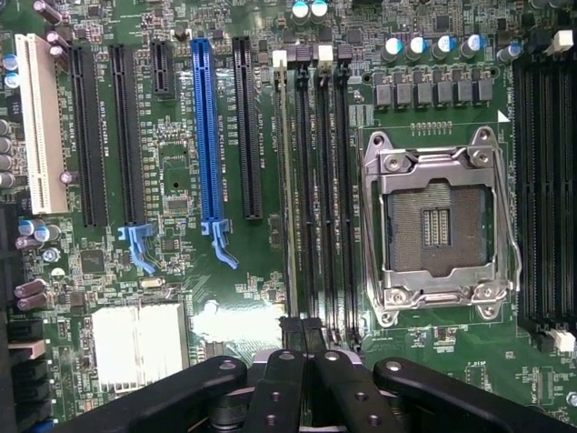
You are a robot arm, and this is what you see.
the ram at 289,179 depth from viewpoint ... 19 cm
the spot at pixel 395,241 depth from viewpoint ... 19 cm
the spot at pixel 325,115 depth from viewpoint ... 18 cm
